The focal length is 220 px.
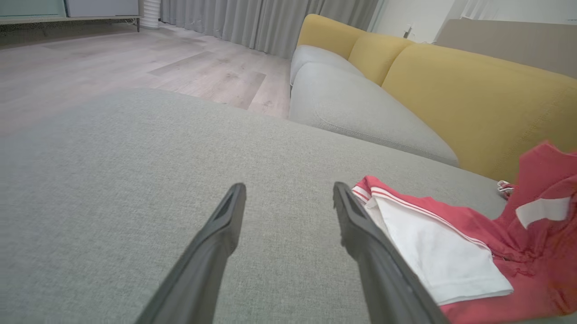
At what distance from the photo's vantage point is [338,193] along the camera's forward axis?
3.96 inches

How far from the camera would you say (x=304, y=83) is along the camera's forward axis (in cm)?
110.9

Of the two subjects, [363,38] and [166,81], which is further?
[363,38]

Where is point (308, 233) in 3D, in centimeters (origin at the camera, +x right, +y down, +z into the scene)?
(2.1, 6.6, 23.4)

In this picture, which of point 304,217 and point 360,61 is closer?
point 304,217

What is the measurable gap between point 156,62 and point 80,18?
69.5cm

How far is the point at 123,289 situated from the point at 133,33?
9.875ft

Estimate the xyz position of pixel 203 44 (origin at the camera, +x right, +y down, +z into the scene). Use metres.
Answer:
(-1.059, -1.588, 2.701)

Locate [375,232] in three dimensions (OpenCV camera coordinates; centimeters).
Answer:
(3.1, 2.1, 7.7)

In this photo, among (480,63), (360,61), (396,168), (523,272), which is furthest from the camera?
(360,61)

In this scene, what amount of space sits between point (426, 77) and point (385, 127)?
0.666 meters

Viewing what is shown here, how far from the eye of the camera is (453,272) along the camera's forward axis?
0.220 m

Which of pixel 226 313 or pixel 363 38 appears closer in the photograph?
pixel 226 313

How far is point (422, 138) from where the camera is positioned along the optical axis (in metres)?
0.733

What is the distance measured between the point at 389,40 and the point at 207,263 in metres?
2.117

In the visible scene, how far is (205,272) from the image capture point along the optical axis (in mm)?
63

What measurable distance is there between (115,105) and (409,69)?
4.823 ft

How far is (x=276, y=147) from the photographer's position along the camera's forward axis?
1.157ft

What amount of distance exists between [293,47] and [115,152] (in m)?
3.713

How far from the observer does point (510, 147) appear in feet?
2.136

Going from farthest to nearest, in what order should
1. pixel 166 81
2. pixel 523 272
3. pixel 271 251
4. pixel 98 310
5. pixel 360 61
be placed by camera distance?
pixel 360 61, pixel 166 81, pixel 523 272, pixel 271 251, pixel 98 310

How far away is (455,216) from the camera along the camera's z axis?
0.290m

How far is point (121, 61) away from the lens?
1.527 meters
